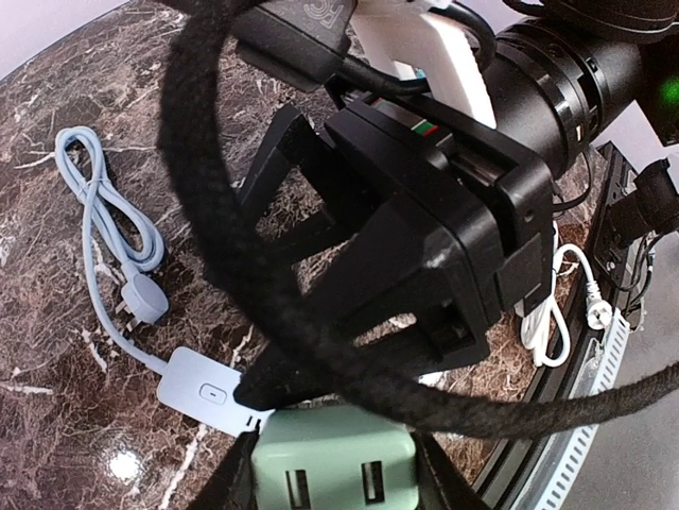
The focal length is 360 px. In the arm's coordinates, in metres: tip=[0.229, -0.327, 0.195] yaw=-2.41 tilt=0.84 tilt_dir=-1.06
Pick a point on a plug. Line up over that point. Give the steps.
Plug: at (144, 298)
Going straight down, the gripper lands at: (339, 449)
Error right in the image ~ -0.104 m
Error up in the image ~ 0.079 m
Image right, in the arm's axes = (cos(yaw), sin(yaw)) = (cos(-2.41), sin(-2.41)) = (-0.744, -0.668)
Image up, in the arm's axes = (-sin(yaw), cos(yaw)) = (0.668, -0.744)
Move = error right * image right + error up * image up = -0.104 * (-0.744, -0.668) + 0.079 * (0.668, -0.744) = (0.130, 0.011) m
Goal = tip + move = (0.229, -0.327) + (0.130, 0.011) = (0.359, -0.316) m
Distance to move = sqrt(0.130**2 + 0.011**2) = 0.130 m
Lined up already (within 0.02 m)? 0.130 >= 0.02, so no
